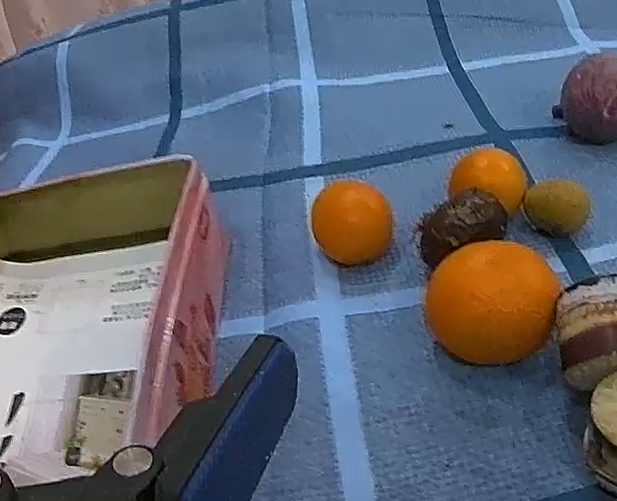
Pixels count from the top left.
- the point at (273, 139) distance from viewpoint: 14 inches
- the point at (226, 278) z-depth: 11 inches
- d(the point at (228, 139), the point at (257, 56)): 4 inches
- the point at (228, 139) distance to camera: 14 inches
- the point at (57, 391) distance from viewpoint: 9 inches
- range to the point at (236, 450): 4 inches
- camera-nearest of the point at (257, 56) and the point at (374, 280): The point at (374, 280)
